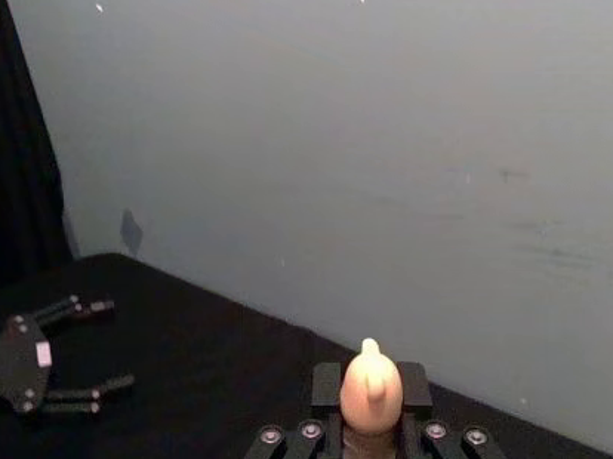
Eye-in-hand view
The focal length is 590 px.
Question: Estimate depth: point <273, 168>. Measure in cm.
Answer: Approx. 61.9 cm

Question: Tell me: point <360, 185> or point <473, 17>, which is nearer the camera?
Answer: Point <473, 17>

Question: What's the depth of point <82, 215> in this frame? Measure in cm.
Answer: Approx. 99.3 cm

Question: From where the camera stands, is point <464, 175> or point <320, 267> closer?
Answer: Point <464, 175>

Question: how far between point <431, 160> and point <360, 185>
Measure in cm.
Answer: Approx. 8.6 cm

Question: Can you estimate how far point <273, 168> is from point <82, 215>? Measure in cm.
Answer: Approx. 50.6 cm

